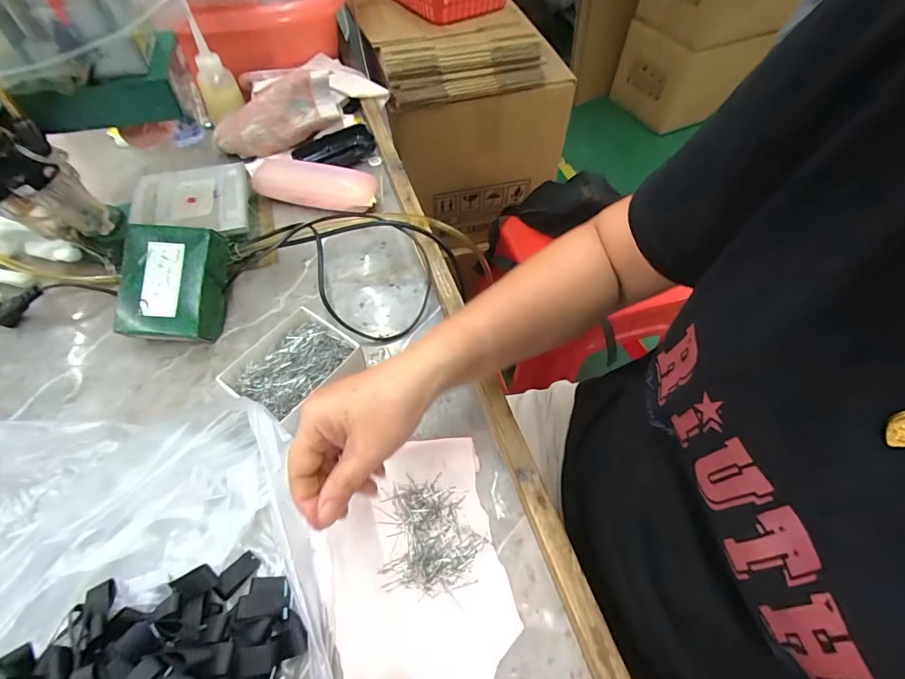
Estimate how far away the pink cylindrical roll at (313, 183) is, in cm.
54.8
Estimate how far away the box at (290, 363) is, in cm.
40.0
